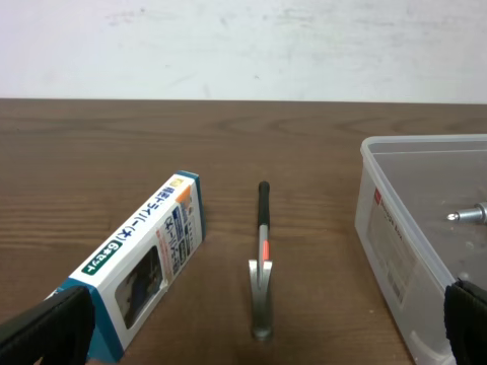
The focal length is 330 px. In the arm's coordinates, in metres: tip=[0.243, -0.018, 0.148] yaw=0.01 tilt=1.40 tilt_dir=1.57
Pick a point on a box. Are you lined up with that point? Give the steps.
Box: at (131, 269)
Spot straight below the gripper: below the picture
Offset right in the picture ≈ -0.093 m
Offset up in the picture ≈ 0.086 m
Picture right, in the arm's axes = (cos(yaw), sin(yaw)) = (cos(0.01), sin(0.01)) = (1.000, 0.010)
Picture up, in the arm's axes = (-sin(yaw), cos(yaw)) = (-0.010, 1.000)
Move = offset right · picture right + offset up · picture up = -0.093 · (1.000, 0.010) + 0.086 · (-0.010, 1.000) = (-0.094, 0.085) m
Target = tip + move = (0.243, -0.018) + (-0.094, 0.085) = (0.149, 0.067) m
Length of the move = √((-0.094)² + 0.085²) = 0.127 m
Lined up (within 0.02 m)? 0.127 ≥ 0.02, so no
